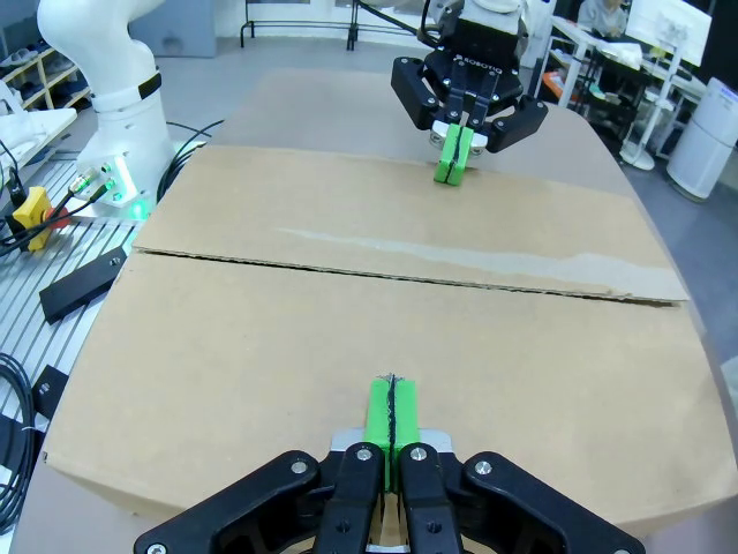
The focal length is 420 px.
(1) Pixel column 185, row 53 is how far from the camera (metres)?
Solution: 3.108
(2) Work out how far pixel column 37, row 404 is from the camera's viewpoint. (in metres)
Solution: 0.360
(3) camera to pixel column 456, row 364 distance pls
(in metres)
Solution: 0.179
